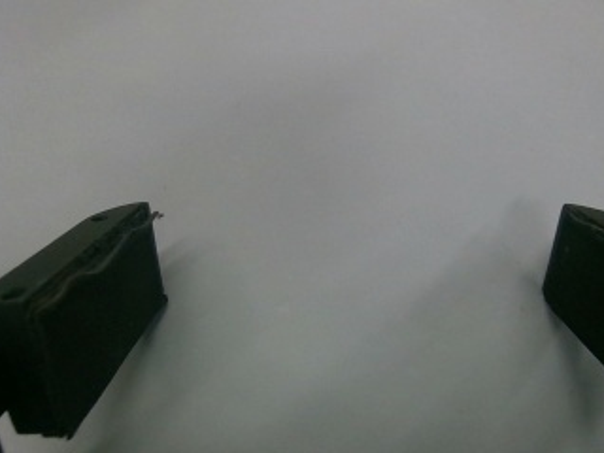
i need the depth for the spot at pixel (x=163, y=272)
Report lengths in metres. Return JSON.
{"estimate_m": 0.100}
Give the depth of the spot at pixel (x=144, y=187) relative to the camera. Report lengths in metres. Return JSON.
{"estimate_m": 0.110}
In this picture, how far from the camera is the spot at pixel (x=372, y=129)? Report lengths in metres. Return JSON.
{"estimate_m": 0.114}
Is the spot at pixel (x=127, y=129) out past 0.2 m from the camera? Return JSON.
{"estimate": false}
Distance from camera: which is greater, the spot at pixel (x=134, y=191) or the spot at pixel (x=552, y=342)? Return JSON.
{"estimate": "spot at pixel (x=134, y=191)"}
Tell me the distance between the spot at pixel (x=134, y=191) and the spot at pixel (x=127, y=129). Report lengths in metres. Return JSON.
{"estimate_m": 0.020}
